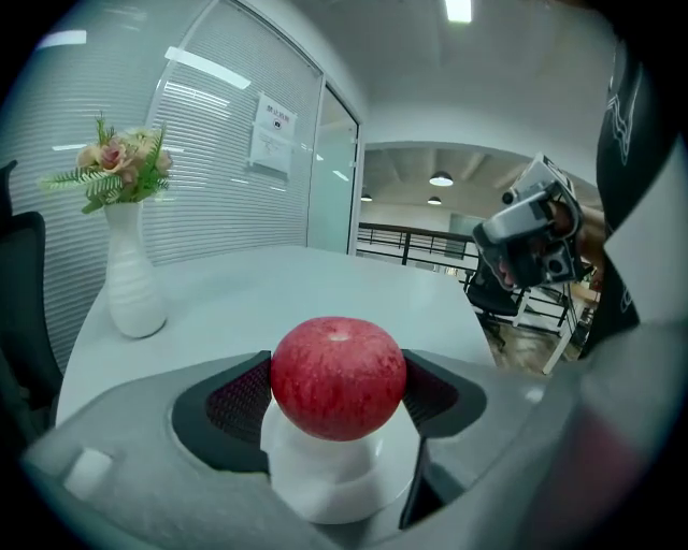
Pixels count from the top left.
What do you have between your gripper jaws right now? I have a round red fruit that looks like an apple between my jaws.
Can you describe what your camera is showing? A gripper holds a red fruit over a white dish on a white table, with a vase of flowers to the left, a glass partition behind, and someone holding a handheld device on the right.
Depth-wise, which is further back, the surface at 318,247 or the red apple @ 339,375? Of the surface at 318,247 and the red apple @ 339,375, the camera is farther from the surface at 318,247.
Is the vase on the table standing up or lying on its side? The vase is standing upright.
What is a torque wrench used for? A torque wrench is used to tighten a nut or bolt to a specific torque.
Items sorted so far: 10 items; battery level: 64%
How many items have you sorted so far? 10 items
